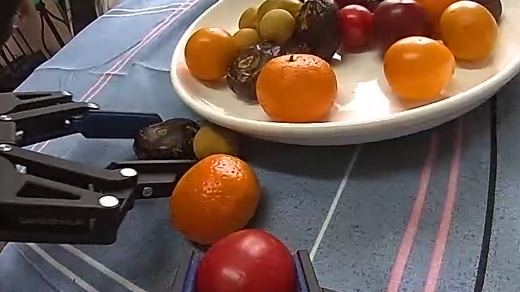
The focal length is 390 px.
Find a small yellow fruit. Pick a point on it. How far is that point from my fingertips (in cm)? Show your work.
Where the fingertips would meet: at (250, 270), depth ≈ 12.9 cm
Small yellow fruit: at (211, 141), depth ≈ 21.0 cm
Ahead = object depth - fingertip depth = 21.0 - 12.9 = 8.1 cm
Right of the fingertips ≈ -2.0 cm
Down from the fingertips ≈ -4.9 cm
Straight-line distance = sqrt(ahead^2 + right^2 + down^2) = sqrt(8.1^2 + (-2.0)^2 + (-4.9)^2) = 9.7 cm
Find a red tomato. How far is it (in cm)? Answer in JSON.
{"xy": [245, 276], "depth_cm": 10.5}
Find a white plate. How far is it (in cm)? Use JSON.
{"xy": [354, 124], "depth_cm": 15.7}
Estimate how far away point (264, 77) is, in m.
0.205
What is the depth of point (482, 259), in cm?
12.9
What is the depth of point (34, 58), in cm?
263.5
